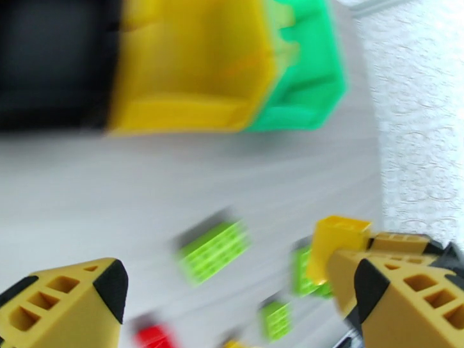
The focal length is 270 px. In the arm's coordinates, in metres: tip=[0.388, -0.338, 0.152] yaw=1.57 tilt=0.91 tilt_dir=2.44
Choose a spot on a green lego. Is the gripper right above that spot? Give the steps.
Green lego: pixel (214, 251)
Spot straight below the gripper: (122, 235)
Offset right in the image ≈ 0.077 m
Offset up in the image ≈ -0.015 m
Image right, in the arm's axes = (cos(yaw), sin(yaw)) = (cos(1.57), sin(1.57)) = (0.001, 1.000)
Image up, in the arm's axes = (-sin(yaw), cos(yaw)) = (-1.000, 0.001)
Move = offset right × image right + offset up × image up = 0.077 × (0.001, 1.000) + (-0.015) × (-1.000, 0.001) = (0.015, 0.077) m
New position = tip + move = (0.388, -0.338) + (0.015, 0.077) = (0.403, -0.261) m
Length of the move = √(0.015² + 0.077²) = 0.078 m
Lined up (within 0.02 m)? 0.078 ≥ 0.02, so no
